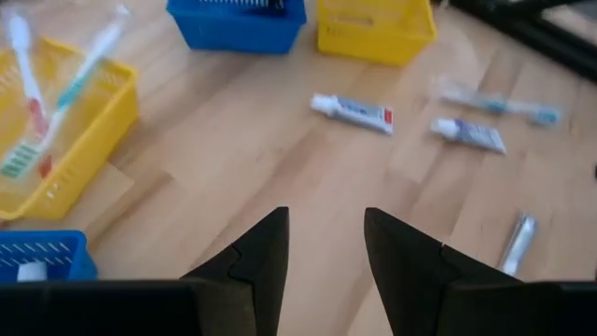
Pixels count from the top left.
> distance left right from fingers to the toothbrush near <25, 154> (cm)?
23.1 cm to the left
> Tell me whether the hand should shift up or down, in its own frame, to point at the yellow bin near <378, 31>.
up
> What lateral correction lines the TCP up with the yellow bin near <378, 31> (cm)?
8.2 cm to the right
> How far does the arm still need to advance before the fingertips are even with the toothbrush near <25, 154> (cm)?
~13.2 cm
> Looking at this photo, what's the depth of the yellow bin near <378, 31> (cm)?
~36.5 cm
